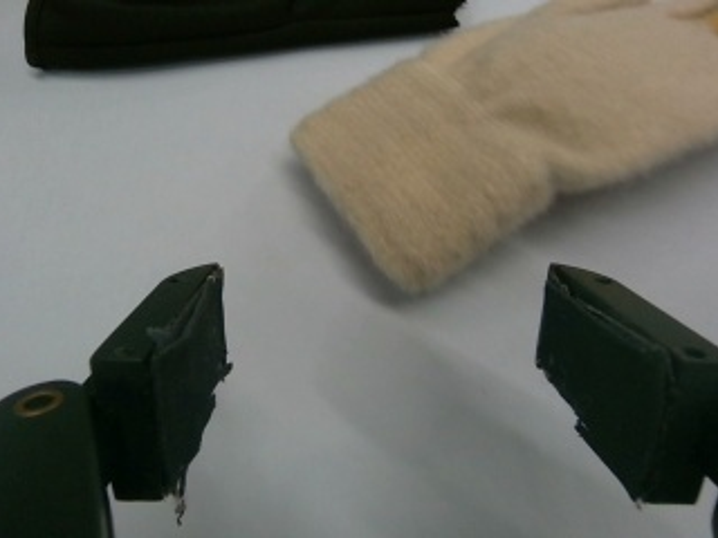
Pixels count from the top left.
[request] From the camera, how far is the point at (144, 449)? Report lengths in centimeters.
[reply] The depth is 6.7 cm.
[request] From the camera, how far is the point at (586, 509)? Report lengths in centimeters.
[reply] The depth is 11.7 cm.
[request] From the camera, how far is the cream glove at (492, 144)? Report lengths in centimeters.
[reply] The depth is 14.0 cm.
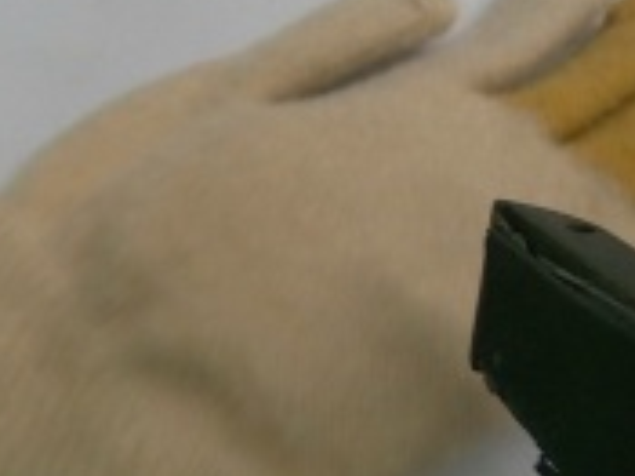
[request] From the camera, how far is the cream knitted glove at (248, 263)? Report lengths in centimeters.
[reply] The depth is 10.5 cm.
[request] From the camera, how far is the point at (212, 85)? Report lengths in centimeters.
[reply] The depth is 15.2 cm.
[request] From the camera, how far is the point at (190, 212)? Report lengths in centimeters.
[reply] The depth is 10.9 cm.
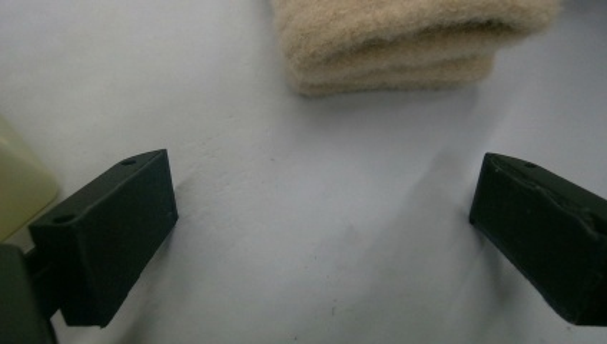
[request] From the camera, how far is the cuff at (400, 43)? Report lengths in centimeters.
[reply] The depth is 9.1 cm.
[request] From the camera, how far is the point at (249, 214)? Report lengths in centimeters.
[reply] The depth is 9.7 cm.
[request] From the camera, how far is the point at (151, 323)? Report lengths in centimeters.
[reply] The depth is 8.4 cm.
